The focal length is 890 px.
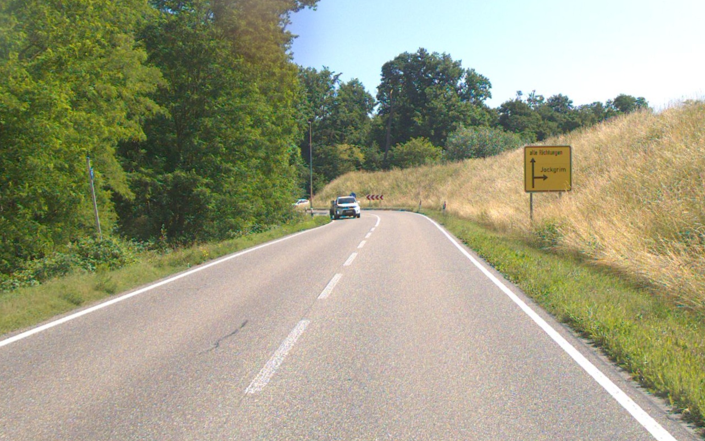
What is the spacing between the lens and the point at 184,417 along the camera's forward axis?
6.05m

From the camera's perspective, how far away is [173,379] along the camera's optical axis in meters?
7.34

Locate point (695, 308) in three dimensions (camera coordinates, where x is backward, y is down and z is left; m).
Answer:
(-11.36, 1.10, -4.49)

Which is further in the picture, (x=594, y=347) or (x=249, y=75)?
(x=249, y=75)

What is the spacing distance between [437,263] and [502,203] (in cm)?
2088

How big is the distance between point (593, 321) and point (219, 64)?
25.1 metres

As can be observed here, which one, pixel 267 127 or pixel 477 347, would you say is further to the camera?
pixel 267 127

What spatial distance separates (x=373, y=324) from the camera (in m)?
10.2

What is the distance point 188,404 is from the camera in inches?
253

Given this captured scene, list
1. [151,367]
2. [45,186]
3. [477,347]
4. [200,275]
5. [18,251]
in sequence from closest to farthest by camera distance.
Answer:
1. [151,367]
2. [477,347]
3. [200,275]
4. [45,186]
5. [18,251]

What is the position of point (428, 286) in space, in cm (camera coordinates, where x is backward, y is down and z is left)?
(-1440, 102, -124)

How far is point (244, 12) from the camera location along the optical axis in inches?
1357

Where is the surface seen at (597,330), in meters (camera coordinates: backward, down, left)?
(-9.18, 1.11, -2.57)

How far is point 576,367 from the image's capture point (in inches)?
305

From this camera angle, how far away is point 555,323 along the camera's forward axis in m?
10.4

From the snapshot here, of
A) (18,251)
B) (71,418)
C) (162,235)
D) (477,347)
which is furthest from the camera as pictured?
(162,235)

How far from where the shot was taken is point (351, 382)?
284 inches

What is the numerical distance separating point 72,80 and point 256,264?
8.30 m

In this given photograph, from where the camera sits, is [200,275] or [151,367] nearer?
[151,367]

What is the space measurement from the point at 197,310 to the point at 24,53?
12.2 m

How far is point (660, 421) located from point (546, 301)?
20.6 ft

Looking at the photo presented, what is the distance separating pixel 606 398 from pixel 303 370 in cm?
251

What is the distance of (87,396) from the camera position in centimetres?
679
